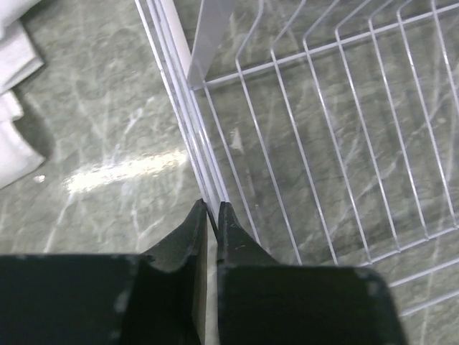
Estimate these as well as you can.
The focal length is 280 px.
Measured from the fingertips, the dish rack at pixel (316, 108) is 6 in away.
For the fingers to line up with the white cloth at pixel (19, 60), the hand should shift 7 in to the left.
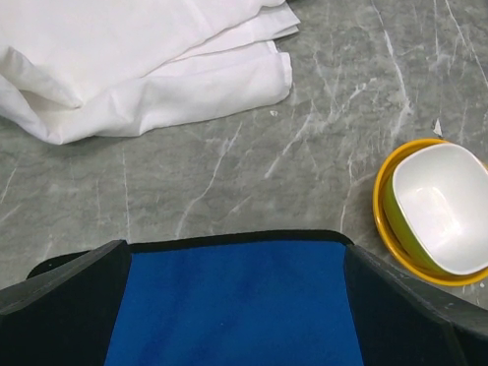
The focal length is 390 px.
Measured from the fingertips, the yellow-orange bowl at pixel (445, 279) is 9 in away.
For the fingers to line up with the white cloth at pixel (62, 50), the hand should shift 6 in to the left.
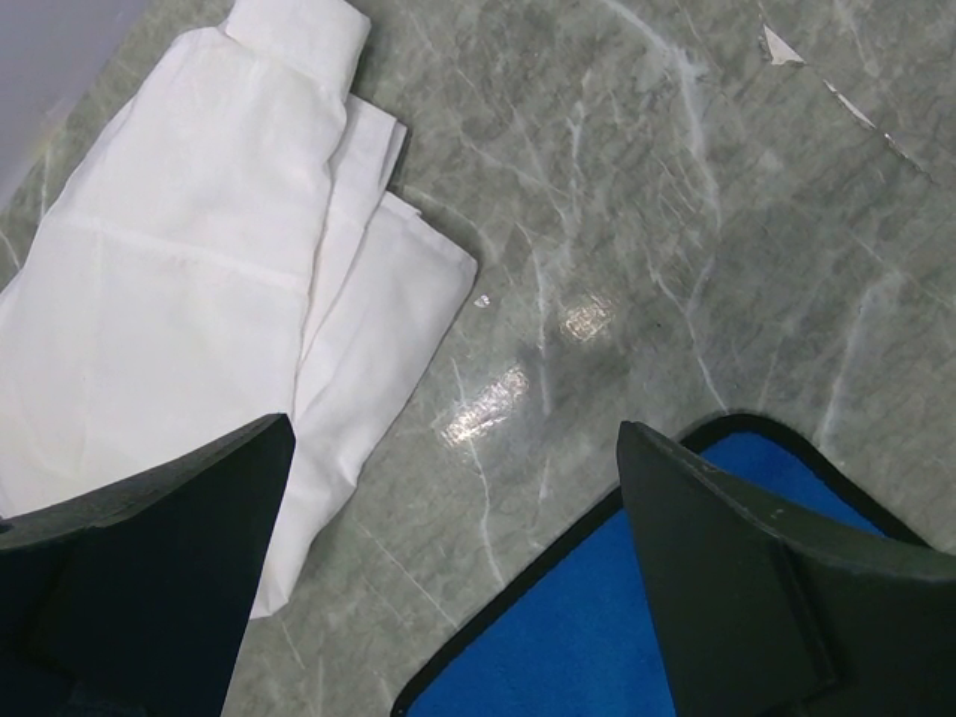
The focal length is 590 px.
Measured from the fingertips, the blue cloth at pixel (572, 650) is 8 in away.
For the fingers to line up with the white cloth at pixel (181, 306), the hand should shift 6 in to the left.
